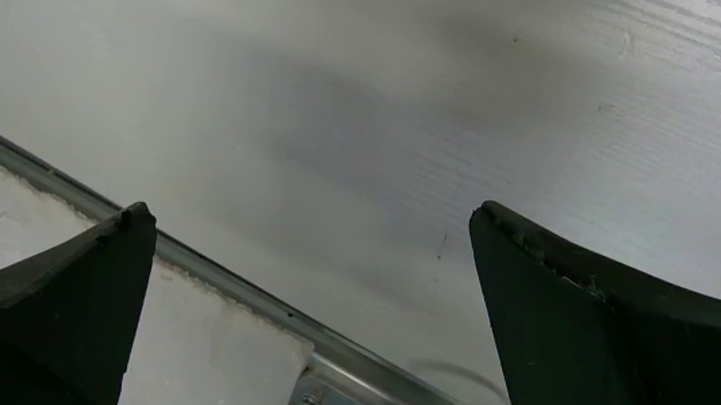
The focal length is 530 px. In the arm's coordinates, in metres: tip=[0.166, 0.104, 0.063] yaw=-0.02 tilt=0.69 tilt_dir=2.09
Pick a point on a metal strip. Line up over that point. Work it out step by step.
Metal strip: at (367, 375)
Where the gripper would land: (386, 139)
Gap right in the picture ≈ -0.006 m
Gap up in the picture ≈ -0.118 m
Picture right, in the arm's axes = (cos(yaw), sin(yaw)) = (cos(-0.02), sin(-0.02)) = (1.000, -0.020)
Picture up, in the arm's axes = (-sin(yaw), cos(yaw)) = (0.020, 1.000)
Move = gap right × picture right + gap up × picture up = -0.006 × (1.000, -0.020) + (-0.118) × (0.020, 1.000) = (-0.008, -0.118) m
New position = tip + move = (0.166, 0.104) + (-0.008, -0.118) = (0.158, -0.014) m
Distance to move = √((-0.008)² + (-0.118)²) = 0.118 m
Lined up to begin with (within 0.02 m)? 0.118 ≥ 0.02, so no
